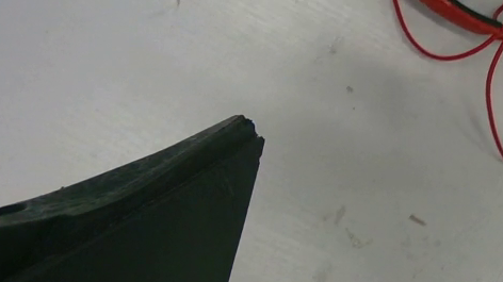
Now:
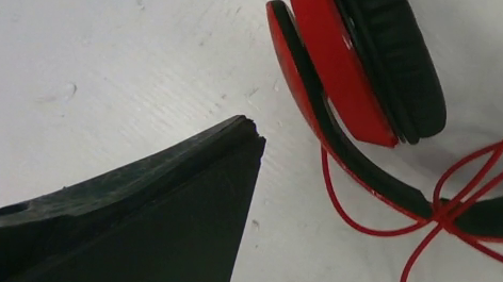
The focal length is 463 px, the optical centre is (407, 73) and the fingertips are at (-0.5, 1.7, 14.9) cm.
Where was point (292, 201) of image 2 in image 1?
[376, 64]
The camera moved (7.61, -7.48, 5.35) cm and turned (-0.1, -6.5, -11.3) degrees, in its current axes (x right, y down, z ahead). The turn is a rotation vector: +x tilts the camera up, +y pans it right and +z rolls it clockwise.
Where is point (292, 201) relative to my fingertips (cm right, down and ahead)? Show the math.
In image 1: (376, 64)
Lens distortion: small
Corrected for the turn = (376, 64) rotated by (0.1, 6.5, 11.3) degrees = (431, 62)
Shift in x = 431 - 292 = 139 px
Pixels from centre = 431 - 407 = 24 px
Depth = (focal length * move right - pixels from centre * move ahead) / shift = (463 * 7.61 - 24 * 5.35) / 139 = (3523.43 - 128.4) / 139 = 3395.03 / 139 = 24.4 cm
Right of the camera = (x - centre x) * depth / focal length = (292 - 407) * 24.4 / 463 = -6.1 cm
Down from the camera = (y - centre y) * depth / focal length = (201 - 73) * 24.4 / 463 = 6.7 cm
From the fingertips = (right, down, depth) - fingertips = (-6.1, 6.7, 24.4) - (-0.5, 1.7, 14.9) = (-5.6, 5.0, 9.5) cm
Is that point where the fingertips would close? no
